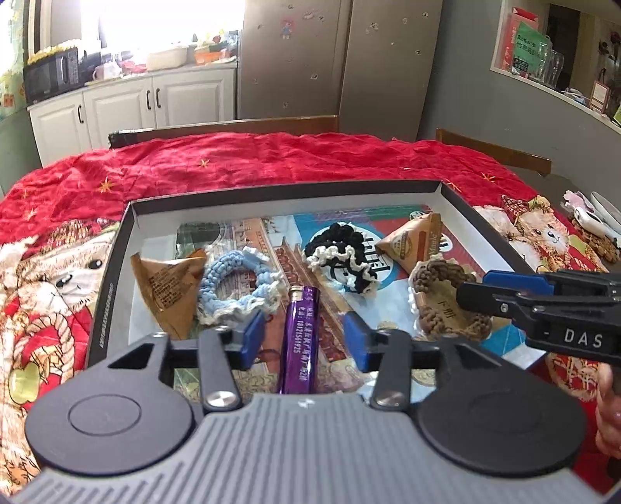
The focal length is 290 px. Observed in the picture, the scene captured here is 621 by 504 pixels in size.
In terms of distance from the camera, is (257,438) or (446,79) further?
(446,79)

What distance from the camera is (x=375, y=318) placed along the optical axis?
19.3cm

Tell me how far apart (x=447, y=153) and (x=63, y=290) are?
60.4 cm

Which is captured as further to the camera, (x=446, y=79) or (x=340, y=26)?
(x=446, y=79)

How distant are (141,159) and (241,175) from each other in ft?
0.57

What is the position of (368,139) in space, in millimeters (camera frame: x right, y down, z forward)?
(103, -182, 462)

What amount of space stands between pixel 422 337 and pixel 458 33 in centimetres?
149.9

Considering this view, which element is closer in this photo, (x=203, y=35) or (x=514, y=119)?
(x=514, y=119)

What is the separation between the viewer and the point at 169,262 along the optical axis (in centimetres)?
15.5

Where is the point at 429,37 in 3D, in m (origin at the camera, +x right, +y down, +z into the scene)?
(0.589, -1.014, 1.033)

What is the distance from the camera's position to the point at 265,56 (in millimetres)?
989

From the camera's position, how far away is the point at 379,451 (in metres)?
0.04

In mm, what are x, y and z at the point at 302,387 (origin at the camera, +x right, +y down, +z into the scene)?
(-3, 75, 140)

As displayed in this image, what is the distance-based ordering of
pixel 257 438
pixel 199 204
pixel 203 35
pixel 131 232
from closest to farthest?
pixel 257 438, pixel 131 232, pixel 199 204, pixel 203 35

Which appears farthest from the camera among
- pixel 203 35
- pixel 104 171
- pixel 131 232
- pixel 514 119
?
pixel 203 35

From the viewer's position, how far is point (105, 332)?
0.13 meters

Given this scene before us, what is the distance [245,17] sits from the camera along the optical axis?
0.85 meters

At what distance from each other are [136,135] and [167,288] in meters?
0.46

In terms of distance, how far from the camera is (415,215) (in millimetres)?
291

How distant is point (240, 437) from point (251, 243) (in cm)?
19.6

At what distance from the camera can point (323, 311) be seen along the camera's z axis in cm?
19.4

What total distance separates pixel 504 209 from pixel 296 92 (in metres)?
1.05

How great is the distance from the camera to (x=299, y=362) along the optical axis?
0.491 feet
